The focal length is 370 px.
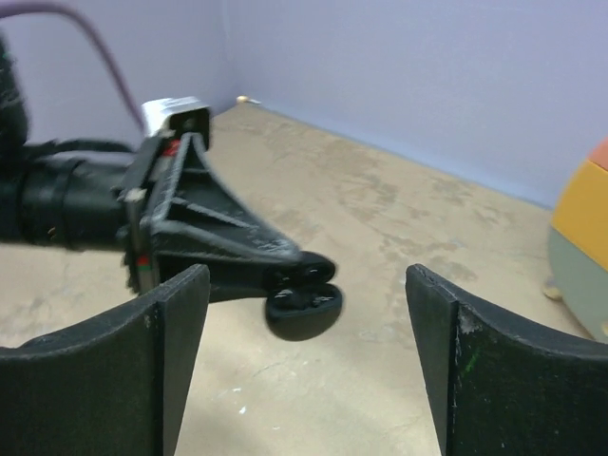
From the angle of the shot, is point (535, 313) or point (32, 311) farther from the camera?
point (32, 311)

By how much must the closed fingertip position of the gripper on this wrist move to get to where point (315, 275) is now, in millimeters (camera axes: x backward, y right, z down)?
(-74, 4, 9)

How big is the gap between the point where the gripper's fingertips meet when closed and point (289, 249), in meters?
0.069

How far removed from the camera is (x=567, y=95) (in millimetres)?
472

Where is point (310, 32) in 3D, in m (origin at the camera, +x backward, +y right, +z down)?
(-0.665, 0.000, -0.359)

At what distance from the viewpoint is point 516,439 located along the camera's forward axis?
0.073 meters

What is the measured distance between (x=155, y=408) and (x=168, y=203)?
4.89 inches

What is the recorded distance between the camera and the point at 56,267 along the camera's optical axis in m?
0.501

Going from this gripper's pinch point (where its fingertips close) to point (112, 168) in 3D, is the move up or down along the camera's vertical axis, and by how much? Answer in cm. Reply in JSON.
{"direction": "up", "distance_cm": 5.5}

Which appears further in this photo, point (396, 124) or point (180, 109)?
point (396, 124)

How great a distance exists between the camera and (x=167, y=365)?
106 millimetres

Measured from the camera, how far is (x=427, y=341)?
0.402 feet

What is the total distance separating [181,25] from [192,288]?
2.418 ft

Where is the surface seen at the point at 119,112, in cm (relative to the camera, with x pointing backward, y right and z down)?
(-67.3, -34.8, -21.9)

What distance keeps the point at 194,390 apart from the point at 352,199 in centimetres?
34.7

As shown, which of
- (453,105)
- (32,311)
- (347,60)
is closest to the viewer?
(32,311)

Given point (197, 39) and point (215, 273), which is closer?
point (215, 273)

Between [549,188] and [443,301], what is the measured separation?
0.554 metres

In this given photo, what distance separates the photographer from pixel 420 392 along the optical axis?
1.187ft

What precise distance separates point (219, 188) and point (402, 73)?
0.475m

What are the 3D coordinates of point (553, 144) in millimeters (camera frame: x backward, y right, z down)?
(-515, 339, -123)

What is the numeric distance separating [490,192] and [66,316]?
1.999 ft

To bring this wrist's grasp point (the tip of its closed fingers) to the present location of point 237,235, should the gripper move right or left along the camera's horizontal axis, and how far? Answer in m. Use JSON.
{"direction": "left", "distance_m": 0.041}

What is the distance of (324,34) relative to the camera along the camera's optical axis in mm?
649

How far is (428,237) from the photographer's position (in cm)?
51.3

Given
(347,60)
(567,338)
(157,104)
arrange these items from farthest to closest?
(347,60), (157,104), (567,338)

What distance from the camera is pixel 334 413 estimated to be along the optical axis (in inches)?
13.83
